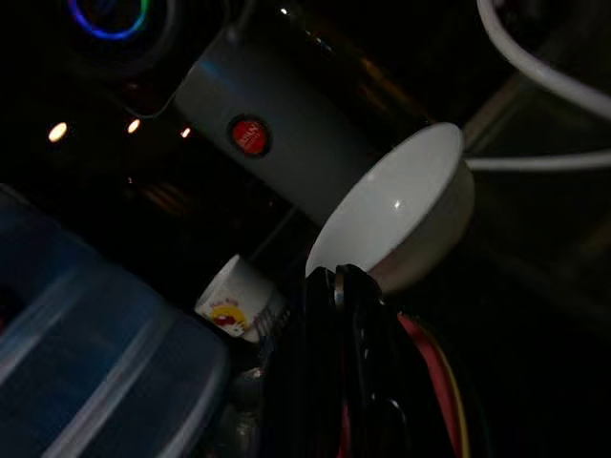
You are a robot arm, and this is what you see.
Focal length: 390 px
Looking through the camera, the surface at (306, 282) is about 9.3 centimetres away.
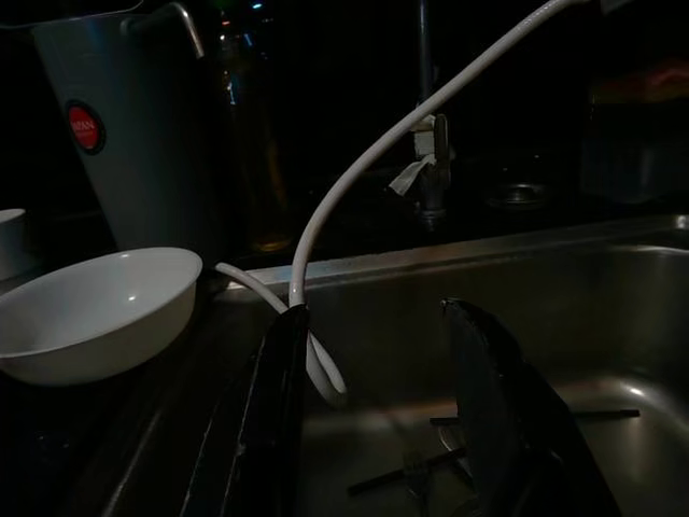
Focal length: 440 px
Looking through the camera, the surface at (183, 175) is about 42.3 centimetres away.
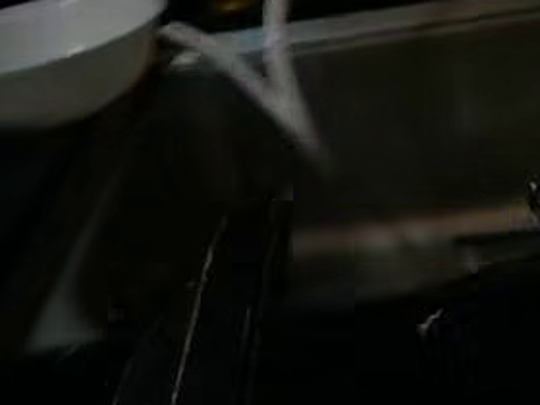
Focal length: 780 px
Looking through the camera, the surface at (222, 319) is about 8.2 centimetres away.
